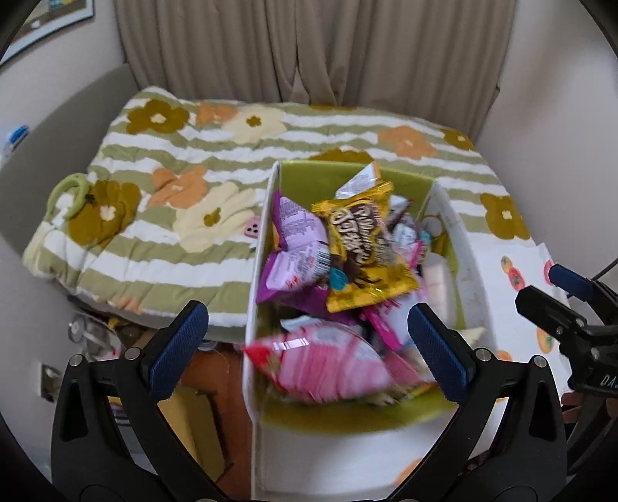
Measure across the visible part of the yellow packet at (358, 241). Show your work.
True size ≈ 10.3 cm
Opposite edges: (347, 198), (374, 303)
Size in pixels = √((374 - 347)² + (303 - 198)²) = 108 px
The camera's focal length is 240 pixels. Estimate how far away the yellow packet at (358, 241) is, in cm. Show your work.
Depth = focal length · true size / size in pixels = 240 · 10.3 / 108 = 22.9 cm
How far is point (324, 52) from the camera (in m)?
0.91
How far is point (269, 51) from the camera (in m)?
0.93
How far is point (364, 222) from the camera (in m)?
0.21
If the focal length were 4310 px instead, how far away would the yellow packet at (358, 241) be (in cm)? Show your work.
Depth = focal length · true size / size in pixels = 4310 · 10.3 / 108 = 411.0 cm
